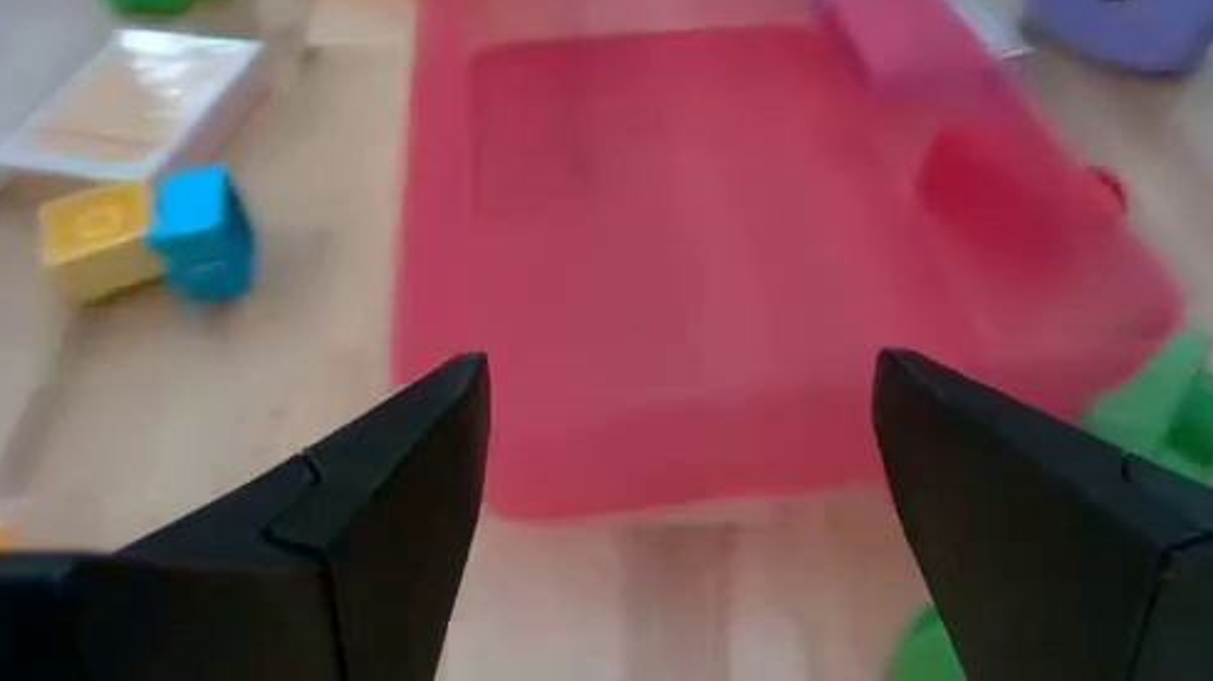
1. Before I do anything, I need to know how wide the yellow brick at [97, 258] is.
Approx. 1.2 inches.
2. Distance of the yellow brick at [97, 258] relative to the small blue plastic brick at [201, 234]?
Approx. 1.5 inches.
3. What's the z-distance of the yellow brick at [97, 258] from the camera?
Approx. 10.0 inches.
